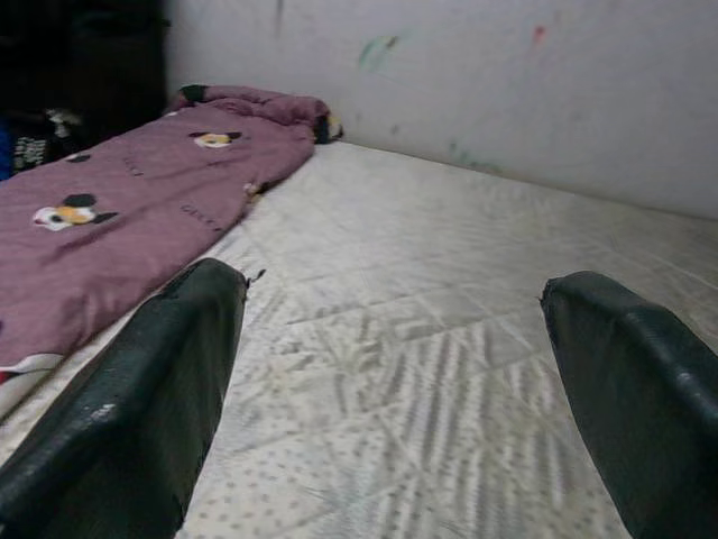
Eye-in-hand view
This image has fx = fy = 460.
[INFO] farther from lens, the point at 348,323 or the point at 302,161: the point at 302,161
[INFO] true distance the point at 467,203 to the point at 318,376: 70.0 centimeters
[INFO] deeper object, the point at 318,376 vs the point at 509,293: the point at 509,293
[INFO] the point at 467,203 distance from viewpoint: 114.0 centimeters
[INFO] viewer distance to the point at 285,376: 58.8 centimeters
